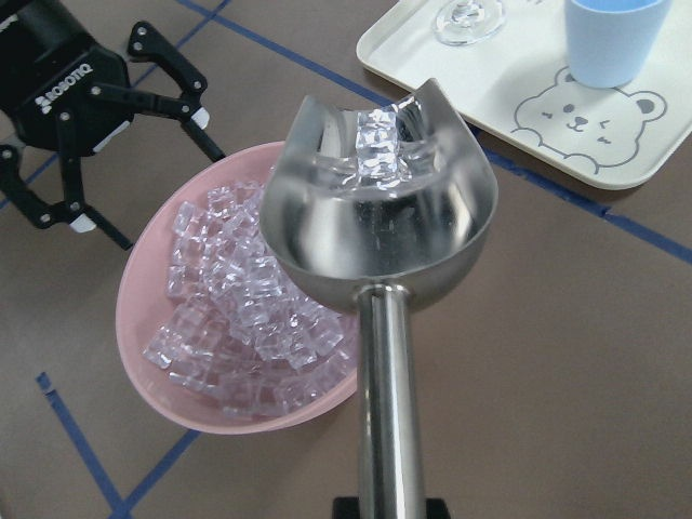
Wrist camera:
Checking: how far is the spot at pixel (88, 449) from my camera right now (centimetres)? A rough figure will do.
40 centimetres
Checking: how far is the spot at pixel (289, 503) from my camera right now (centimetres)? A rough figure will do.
34 centimetres
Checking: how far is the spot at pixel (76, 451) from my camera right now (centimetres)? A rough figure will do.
40 centimetres
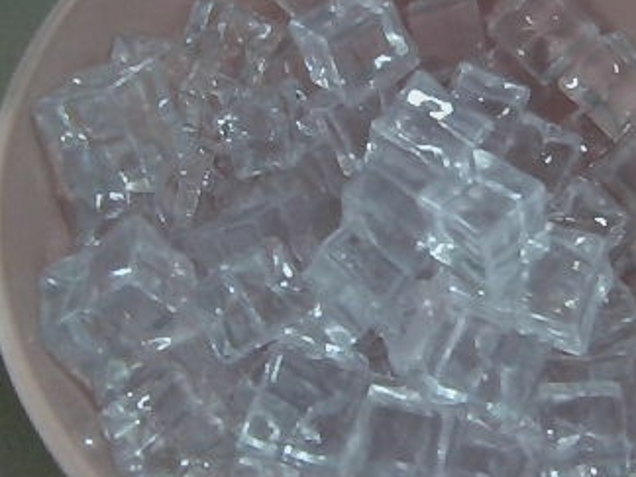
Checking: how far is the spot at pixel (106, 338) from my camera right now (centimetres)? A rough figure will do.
19 centimetres
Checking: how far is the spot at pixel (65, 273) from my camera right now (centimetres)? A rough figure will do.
19 centimetres
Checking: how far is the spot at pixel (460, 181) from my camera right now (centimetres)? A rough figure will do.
21 centimetres
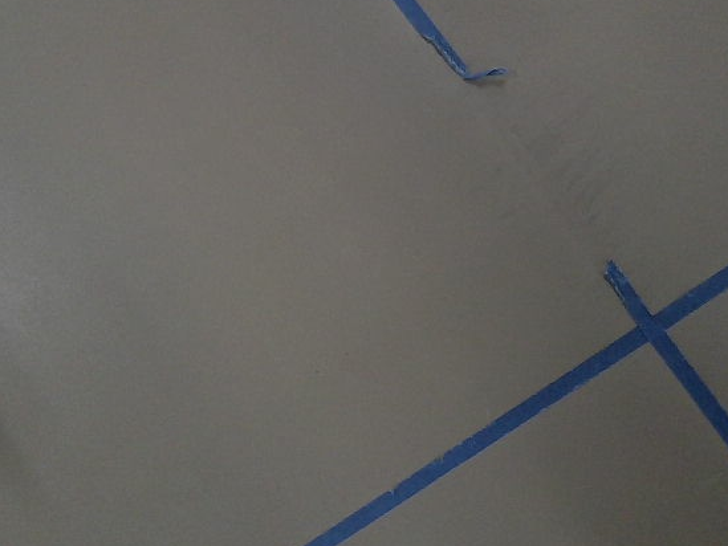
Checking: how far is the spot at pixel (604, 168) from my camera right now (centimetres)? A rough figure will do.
33 centimetres
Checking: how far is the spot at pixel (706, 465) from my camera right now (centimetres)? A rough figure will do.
33 centimetres
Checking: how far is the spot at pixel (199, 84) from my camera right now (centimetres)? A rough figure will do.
37 centimetres
